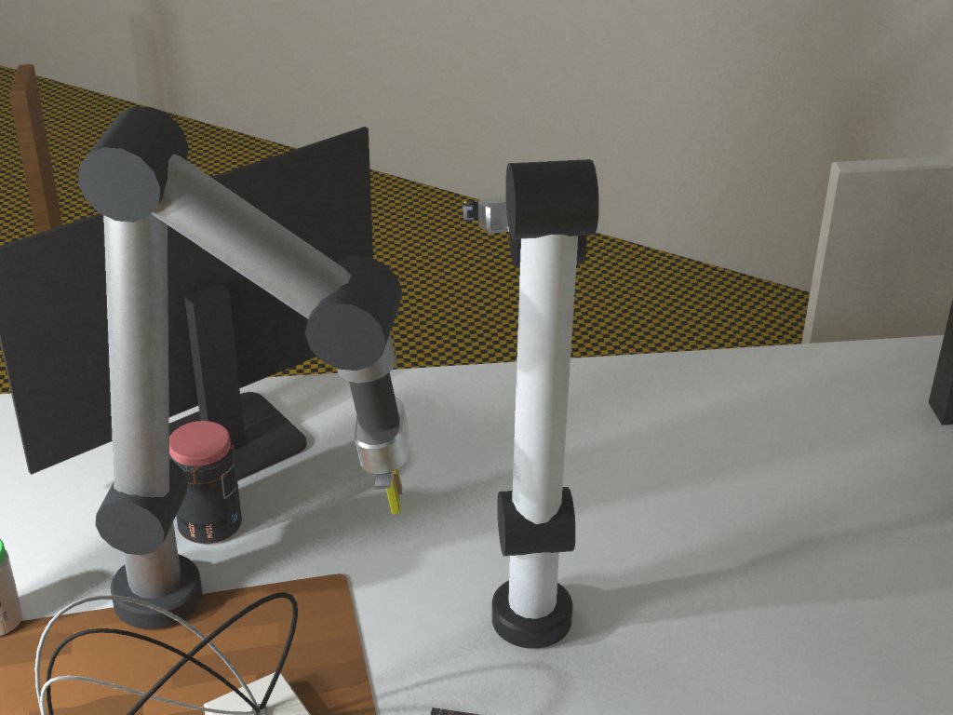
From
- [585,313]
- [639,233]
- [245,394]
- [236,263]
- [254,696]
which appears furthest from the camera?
[639,233]

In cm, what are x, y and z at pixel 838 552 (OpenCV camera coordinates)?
(49.3, 26.5, 200.3)

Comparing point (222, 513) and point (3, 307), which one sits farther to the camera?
point (222, 513)

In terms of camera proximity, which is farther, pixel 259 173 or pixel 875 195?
pixel 875 195

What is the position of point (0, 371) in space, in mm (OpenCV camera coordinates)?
(-1085, 33, 3357)

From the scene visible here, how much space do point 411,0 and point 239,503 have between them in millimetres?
2101

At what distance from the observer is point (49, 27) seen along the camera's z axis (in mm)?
4492

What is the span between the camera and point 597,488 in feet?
6.914

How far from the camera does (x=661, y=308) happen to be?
359.0 centimetres

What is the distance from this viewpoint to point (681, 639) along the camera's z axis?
6.140 ft

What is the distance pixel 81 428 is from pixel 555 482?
26.97 inches

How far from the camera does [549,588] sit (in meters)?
1.830

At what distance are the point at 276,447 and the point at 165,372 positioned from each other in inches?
19.36

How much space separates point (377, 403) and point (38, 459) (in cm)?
59.0

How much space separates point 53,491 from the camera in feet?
6.866

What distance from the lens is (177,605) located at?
186.3 cm

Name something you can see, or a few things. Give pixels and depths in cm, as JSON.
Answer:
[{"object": "jar", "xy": [207, 482], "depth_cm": 193.7}]

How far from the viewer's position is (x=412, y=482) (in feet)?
6.936
